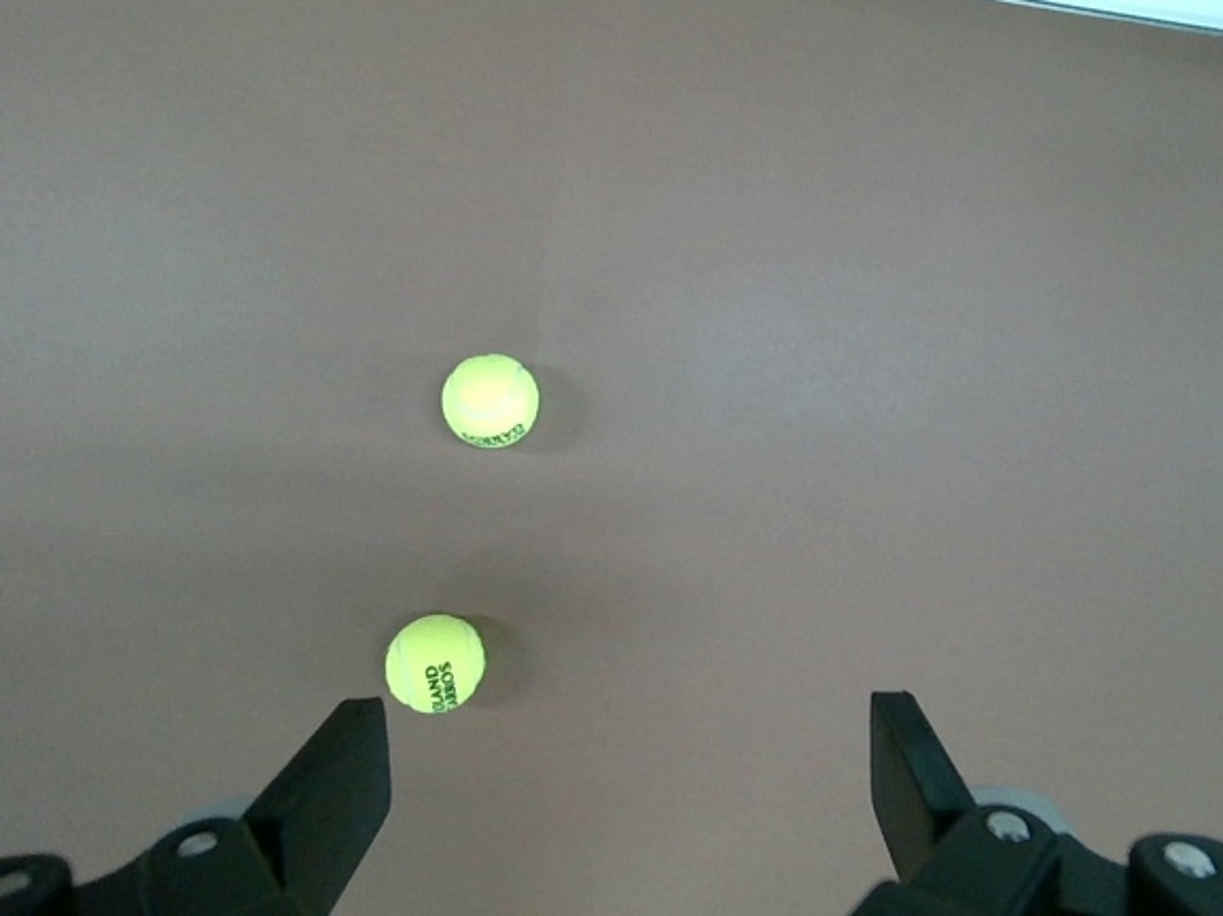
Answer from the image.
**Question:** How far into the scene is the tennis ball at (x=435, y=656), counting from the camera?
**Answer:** about 56.0 cm

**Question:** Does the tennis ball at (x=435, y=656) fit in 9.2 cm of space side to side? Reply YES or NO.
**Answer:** YES

